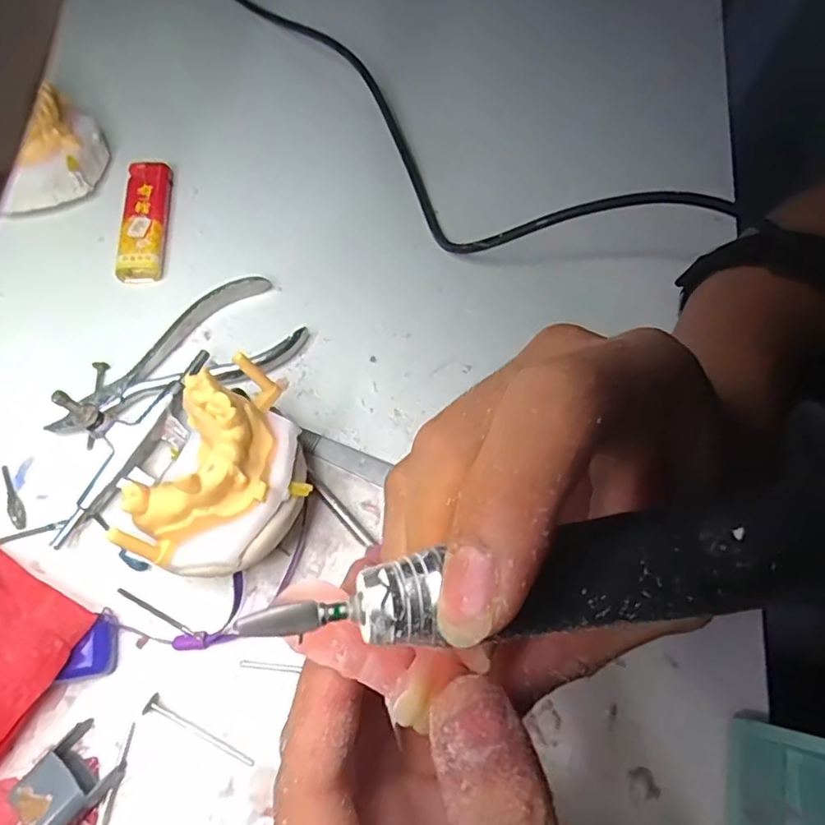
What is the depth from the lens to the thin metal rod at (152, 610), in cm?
23.9
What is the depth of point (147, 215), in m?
0.322
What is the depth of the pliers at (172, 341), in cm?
28.2
